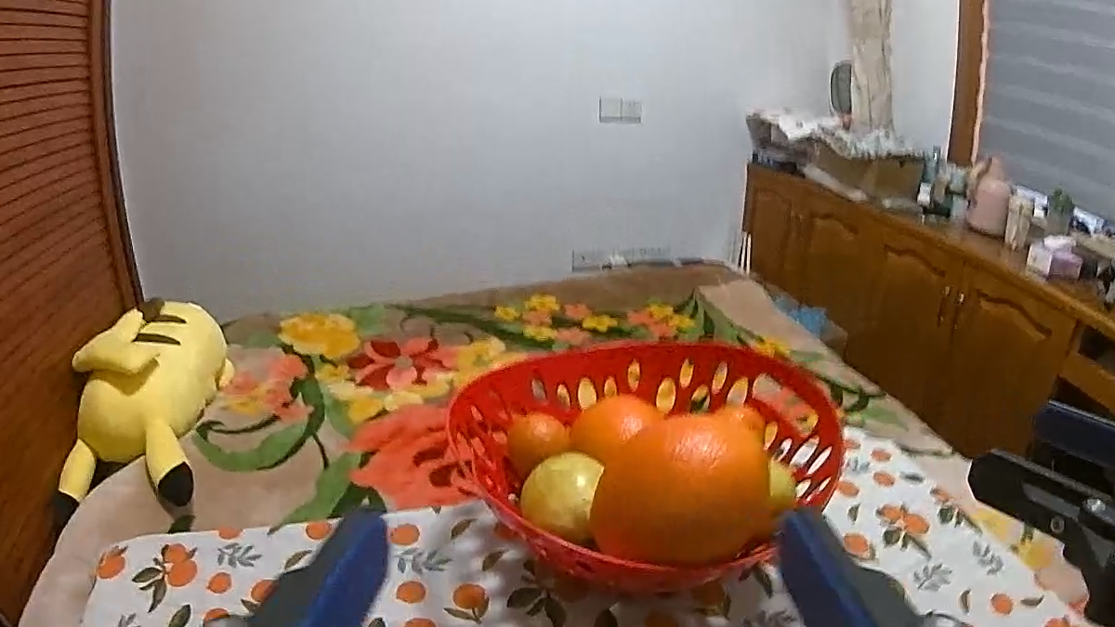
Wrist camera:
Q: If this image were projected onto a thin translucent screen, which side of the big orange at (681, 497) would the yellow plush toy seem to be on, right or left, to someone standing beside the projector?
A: left
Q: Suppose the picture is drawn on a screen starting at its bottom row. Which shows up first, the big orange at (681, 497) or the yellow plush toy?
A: the big orange
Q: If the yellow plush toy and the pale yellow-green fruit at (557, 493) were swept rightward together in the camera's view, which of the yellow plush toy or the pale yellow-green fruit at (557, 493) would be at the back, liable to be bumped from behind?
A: the yellow plush toy
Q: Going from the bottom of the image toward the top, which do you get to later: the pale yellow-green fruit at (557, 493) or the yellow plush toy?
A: the yellow plush toy
